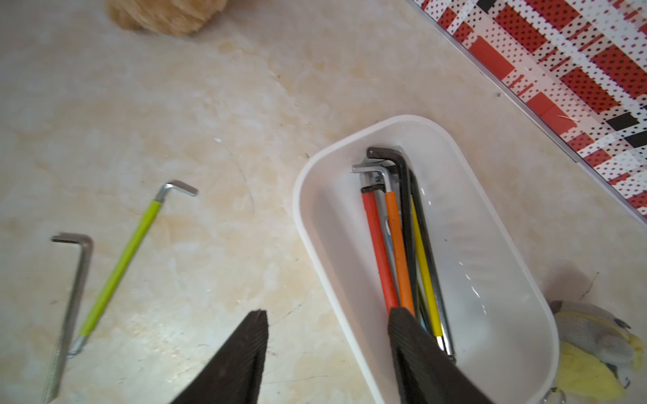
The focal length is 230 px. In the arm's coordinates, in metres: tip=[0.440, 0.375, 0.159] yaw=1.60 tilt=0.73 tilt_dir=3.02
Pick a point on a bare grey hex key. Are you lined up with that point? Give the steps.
Bare grey hex key: pixel (72, 307)
Spot straight below the gripper: (305, 291)
Offset right in the image ≈ -0.208 m
Offset up in the image ≈ -0.012 m
Image right, in the arm's axes = (cos(yaw), sin(yaw)) = (cos(1.60), sin(1.60)) = (-0.029, 1.000)
Image up, in the arm's axes = (-sin(yaw), cos(yaw)) = (-1.000, -0.029)
Move = offset right · image right + offset up · image up = -0.208 · (-0.029, 1.000) + (-0.012) · (-1.000, -0.029) = (0.018, -0.208) m
Target = tip + move = (0.440, 0.375) + (0.018, -0.208) = (0.458, 0.167) m
Distance to move = √(0.018² + (-0.208)²) = 0.209 m
Lined up (within 0.02 m)? 0.209 ≥ 0.02, so no
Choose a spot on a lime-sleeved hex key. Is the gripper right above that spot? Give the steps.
Lime-sleeved hex key: pixel (120, 260)
Spot straight below the gripper: (305, 291)
Offset right in the image ≈ -0.175 m
Offset up in the image ≈ 0.027 m
Image right, in the arm's axes = (cos(yaw), sin(yaw)) = (cos(1.60), sin(1.60)) = (-0.029, 1.000)
Image up, in the arm's axes = (-sin(yaw), cos(yaw)) = (-1.000, -0.029)
Move = offset right · image right + offset up · image up = -0.175 · (-0.029, 1.000) + 0.027 · (-1.000, -0.029) = (-0.022, -0.176) m
Target = tip + move = (0.440, 0.375) + (-0.022, -0.176) = (0.418, 0.199) m
Distance to move = √((-0.022)² + (-0.176)²) = 0.177 m
Lined up (within 0.02 m)? 0.177 ≥ 0.02, so no
